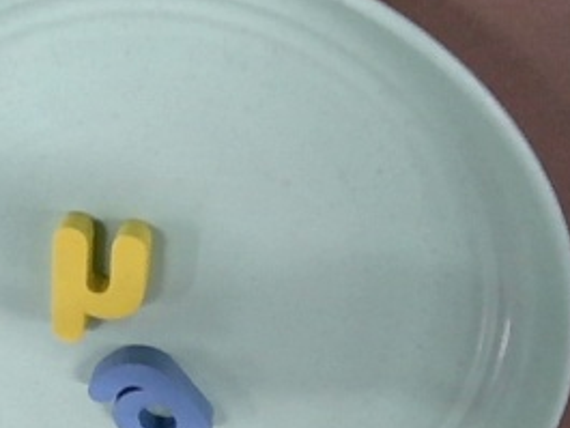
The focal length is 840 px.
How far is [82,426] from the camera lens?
0.23 meters

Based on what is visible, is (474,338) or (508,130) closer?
(508,130)

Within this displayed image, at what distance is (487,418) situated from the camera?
0.700 ft

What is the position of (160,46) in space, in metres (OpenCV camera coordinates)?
(-0.027, -0.036, 0.182)

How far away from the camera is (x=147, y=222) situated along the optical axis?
203mm

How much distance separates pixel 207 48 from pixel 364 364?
0.09 metres

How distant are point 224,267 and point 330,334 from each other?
3.3cm

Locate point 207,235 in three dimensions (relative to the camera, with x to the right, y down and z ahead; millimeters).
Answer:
(-19, 5, 204)

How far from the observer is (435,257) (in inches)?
8.02

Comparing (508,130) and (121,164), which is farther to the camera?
(121,164)

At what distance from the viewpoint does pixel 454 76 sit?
16.2 centimetres

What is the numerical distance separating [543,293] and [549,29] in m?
0.06

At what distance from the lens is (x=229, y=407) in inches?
8.97

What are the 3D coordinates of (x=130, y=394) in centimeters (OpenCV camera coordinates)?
(-4.2, 4.9, 21.8)

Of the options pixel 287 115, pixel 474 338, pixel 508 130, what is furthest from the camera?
pixel 474 338

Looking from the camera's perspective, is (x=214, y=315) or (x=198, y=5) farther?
(x=214, y=315)

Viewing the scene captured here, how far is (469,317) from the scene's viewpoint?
0.21m

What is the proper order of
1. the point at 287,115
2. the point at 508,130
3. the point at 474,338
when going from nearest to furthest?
1. the point at 508,130
2. the point at 287,115
3. the point at 474,338

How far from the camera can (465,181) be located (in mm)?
191

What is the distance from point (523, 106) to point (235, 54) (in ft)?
0.21

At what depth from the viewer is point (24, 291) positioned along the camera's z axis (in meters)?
0.21

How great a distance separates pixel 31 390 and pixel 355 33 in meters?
0.13

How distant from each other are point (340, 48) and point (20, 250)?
93mm
